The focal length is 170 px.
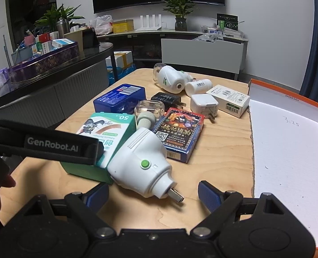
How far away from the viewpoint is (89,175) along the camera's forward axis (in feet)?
0.56

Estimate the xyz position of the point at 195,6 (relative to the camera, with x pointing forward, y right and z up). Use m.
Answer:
(1.173, 0.333, 1.114)

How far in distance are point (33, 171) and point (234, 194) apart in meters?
0.25

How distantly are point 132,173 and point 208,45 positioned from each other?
110.2 cm

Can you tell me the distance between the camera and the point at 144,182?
0.428ft

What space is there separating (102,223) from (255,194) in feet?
0.52

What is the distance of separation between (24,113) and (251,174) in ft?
2.08

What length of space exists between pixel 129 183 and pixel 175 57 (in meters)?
1.16

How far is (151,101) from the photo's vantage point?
0.27 m

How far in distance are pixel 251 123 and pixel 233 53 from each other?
91.0 cm

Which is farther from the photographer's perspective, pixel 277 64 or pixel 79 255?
pixel 277 64

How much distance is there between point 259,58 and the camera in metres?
1.23

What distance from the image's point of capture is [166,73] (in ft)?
1.10

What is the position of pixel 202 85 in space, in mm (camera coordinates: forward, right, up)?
(325, 90, 90)

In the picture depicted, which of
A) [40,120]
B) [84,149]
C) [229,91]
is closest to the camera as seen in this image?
[84,149]

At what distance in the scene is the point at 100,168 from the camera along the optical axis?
155 millimetres

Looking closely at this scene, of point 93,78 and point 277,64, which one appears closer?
point 93,78

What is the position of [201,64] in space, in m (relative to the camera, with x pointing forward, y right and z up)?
(1.093, 0.300, 0.460)

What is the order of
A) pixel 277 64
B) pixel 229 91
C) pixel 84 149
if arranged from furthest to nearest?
pixel 277 64
pixel 229 91
pixel 84 149

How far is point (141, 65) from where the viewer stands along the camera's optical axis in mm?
1523

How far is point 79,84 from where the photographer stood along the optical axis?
580 millimetres

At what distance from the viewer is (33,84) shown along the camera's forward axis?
1.247ft

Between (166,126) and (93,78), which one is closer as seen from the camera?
(166,126)
